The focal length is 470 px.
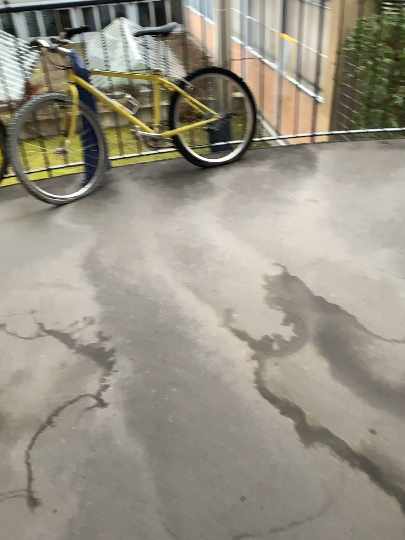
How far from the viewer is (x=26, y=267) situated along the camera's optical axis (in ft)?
7.71

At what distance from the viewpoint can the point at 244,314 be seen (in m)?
1.99

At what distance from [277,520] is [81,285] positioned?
4.41 feet

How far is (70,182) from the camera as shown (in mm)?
2885

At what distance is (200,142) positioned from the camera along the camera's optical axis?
10.3ft

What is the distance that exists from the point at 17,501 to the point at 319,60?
3.01 meters

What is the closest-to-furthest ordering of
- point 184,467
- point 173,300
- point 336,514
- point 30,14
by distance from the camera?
point 336,514 < point 184,467 < point 173,300 < point 30,14

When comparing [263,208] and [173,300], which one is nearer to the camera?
[173,300]

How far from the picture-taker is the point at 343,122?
3.34 meters

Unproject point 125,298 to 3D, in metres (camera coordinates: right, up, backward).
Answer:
(-0.35, -0.13, -2.12)

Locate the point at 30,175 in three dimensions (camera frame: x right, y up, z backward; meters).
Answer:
(-0.99, 0.55, -2.68)

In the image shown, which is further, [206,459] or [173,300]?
[173,300]

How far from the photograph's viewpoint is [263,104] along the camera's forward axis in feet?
10.5

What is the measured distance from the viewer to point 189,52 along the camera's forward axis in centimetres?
294

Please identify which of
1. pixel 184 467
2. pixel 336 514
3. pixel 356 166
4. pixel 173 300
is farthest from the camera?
pixel 356 166

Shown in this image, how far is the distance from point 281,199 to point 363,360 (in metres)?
1.29

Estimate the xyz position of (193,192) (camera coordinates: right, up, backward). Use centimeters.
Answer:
(-6, 48, -291)

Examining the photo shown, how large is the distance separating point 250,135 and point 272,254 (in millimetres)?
1276

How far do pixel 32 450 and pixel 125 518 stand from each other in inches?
15.7

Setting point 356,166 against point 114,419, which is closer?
point 114,419

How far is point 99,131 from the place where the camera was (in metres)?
2.94

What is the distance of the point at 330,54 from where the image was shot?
10.2 feet

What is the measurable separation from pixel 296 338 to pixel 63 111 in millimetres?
1884
